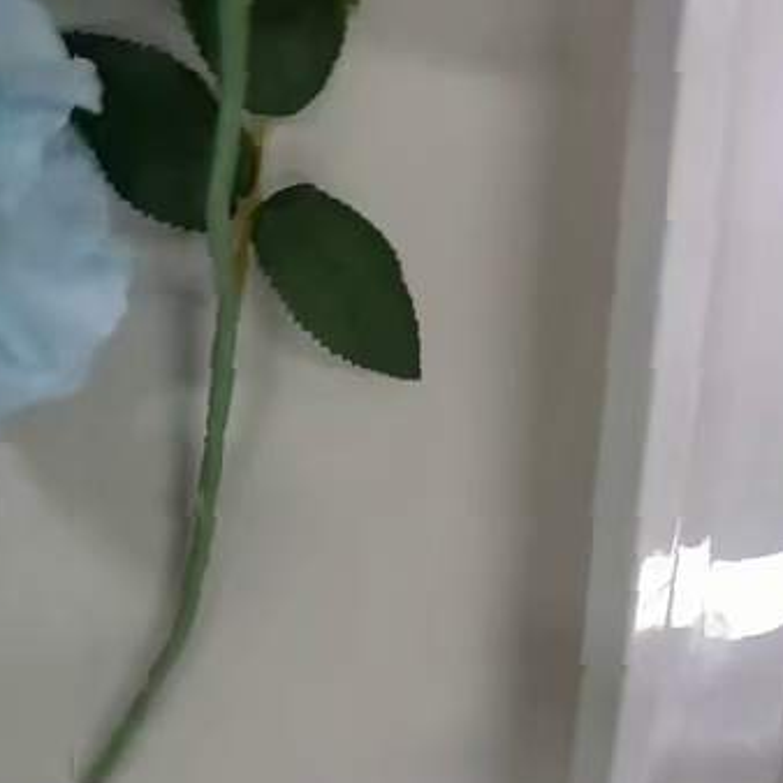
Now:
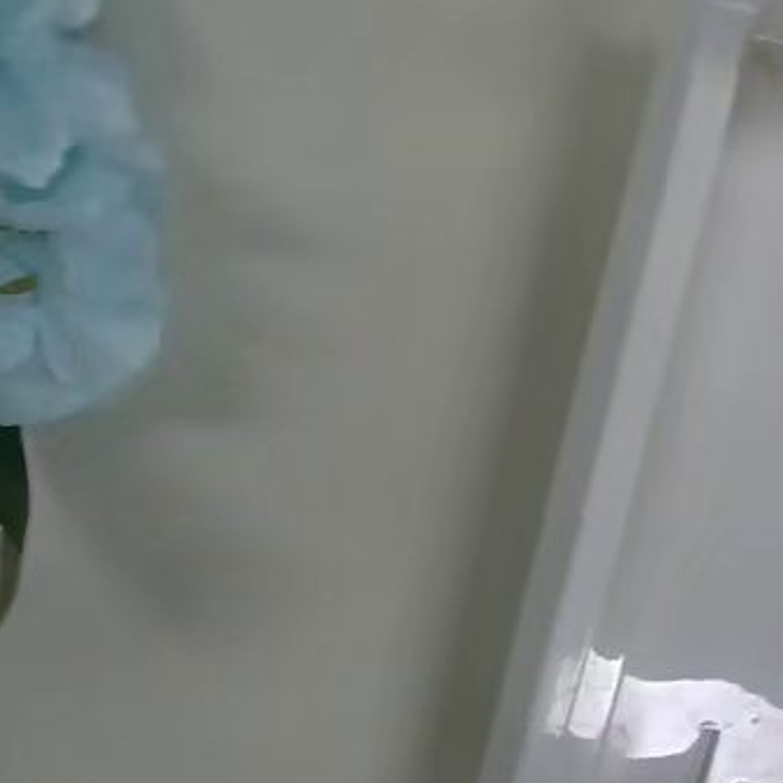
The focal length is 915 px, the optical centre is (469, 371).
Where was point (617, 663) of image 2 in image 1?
[704, 548]
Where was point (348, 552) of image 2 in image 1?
[394, 487]
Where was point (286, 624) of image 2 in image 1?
[341, 576]
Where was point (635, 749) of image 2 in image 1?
[736, 630]
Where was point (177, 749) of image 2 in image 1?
[253, 727]
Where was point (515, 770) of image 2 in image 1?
[621, 682]
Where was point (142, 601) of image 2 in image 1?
[181, 582]
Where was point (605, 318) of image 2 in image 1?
[632, 174]
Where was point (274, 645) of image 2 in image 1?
[333, 600]
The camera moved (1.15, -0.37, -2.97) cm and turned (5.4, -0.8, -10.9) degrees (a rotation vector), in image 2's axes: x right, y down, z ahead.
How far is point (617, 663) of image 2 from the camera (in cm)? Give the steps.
In image 1: (704, 548)
Lens distortion: small
With the camera's turn undone = (704, 548) rotated by (-5.4, 0.8, 10.9) degrees = (677, 684)
Disparity in x = 677 - 617 = 60 px
Pixels from centre = 677 - 469 = 208 px
Depth = (focal length · move right - pixels from centre · move ahead) / disparity = (915 · 1.15 - 208 · (-2.97)) / 60 = (1052.25 - (-617.76)) / 60 = 1670.01 / 60 = 27.8 cm
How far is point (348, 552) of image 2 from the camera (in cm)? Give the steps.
In image 1: (394, 487)
Lens distortion: small
With the camera's turn undone = (394, 487) rotated by (-5.4, 0.8, 10.9) degrees = (377, 560)
Disparity in x = 377 - 348 = 29 px
Pixels from centre = 377 - 469 = -92 px
Depth = (focal length · move right - pixels from centre · move ahead) / disparity = (915 · 1.15 - (-92) · (-2.97)) / 29 = (1052.25 - 273.24) / 29 = 779.01 / 29 = 26.9 cm
